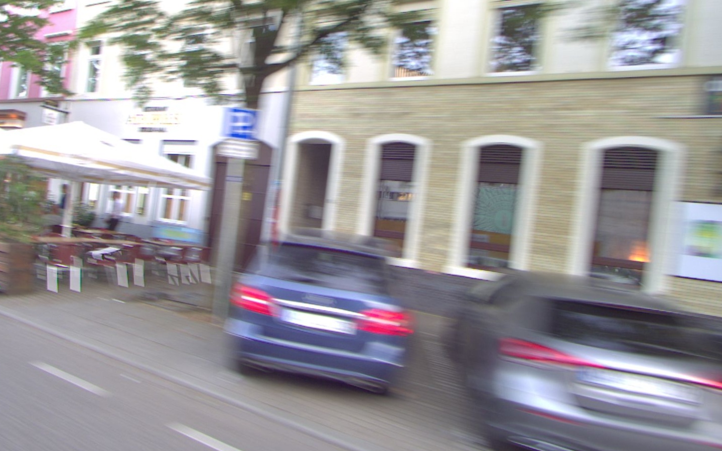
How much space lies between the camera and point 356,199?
452 inches

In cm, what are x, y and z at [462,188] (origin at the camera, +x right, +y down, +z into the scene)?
(206, -73, 1043)

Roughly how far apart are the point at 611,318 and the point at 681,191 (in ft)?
20.3

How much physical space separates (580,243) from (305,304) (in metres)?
6.70

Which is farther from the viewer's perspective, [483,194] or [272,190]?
[483,194]

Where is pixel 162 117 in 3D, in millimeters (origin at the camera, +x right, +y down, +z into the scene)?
(-5948, -3118, 14399)

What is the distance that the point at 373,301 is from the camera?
452 centimetres

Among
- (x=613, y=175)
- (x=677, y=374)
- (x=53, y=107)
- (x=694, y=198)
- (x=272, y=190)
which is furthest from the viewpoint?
(x=53, y=107)

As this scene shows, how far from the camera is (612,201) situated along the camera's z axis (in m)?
13.8

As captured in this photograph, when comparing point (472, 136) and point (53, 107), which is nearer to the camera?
point (472, 136)

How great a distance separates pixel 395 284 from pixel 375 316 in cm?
35

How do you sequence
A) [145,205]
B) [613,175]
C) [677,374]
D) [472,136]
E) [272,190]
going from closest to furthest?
[677,374] < [613,175] < [472,136] < [272,190] < [145,205]

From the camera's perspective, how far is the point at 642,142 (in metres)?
9.15

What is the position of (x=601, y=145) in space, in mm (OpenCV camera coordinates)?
(4322, -1392, 9422)

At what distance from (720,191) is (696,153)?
0.70 m

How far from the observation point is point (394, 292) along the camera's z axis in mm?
4631

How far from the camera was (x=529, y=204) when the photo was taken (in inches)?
389

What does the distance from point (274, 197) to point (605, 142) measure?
7.23 meters

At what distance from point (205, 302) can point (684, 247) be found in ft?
26.6

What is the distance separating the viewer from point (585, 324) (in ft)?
12.4

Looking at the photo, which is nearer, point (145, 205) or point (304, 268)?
point (304, 268)

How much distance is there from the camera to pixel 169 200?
14.9 meters

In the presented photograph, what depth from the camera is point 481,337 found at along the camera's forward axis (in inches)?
184
